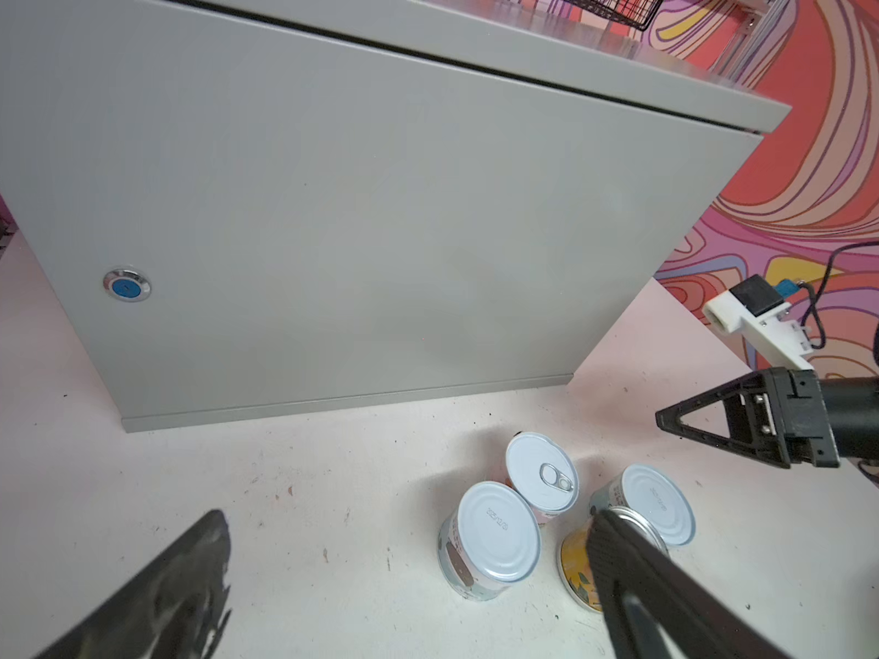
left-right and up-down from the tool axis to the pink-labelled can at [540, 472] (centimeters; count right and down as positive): [12.9, 19.4]
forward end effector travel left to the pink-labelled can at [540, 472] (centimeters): 19.6
